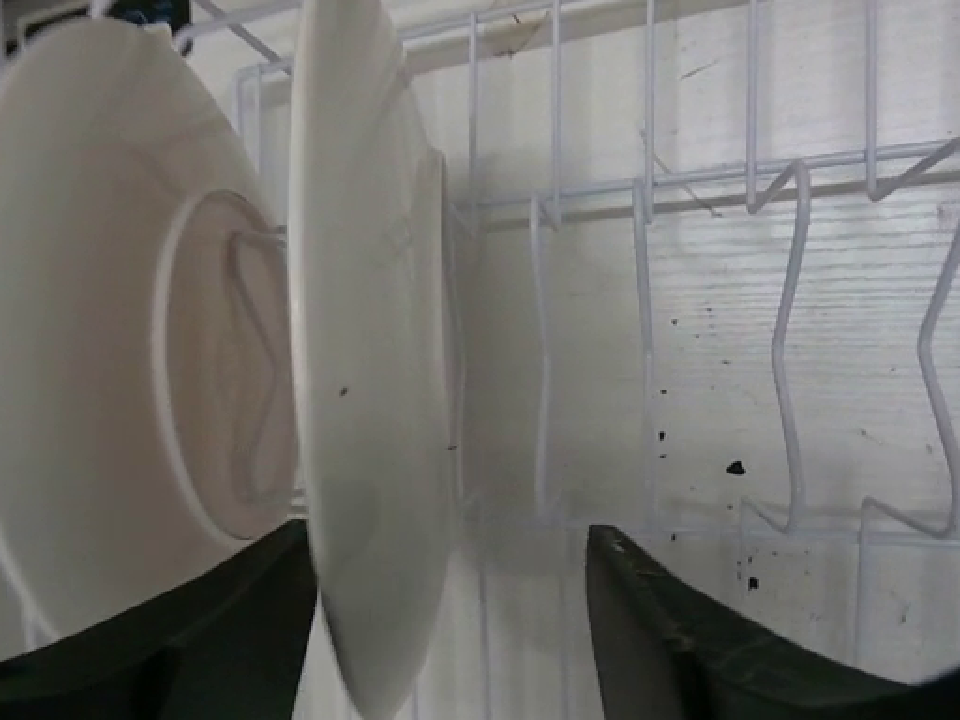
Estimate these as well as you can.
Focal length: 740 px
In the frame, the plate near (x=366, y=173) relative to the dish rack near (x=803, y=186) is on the left.
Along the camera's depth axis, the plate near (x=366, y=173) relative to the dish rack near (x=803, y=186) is closer.
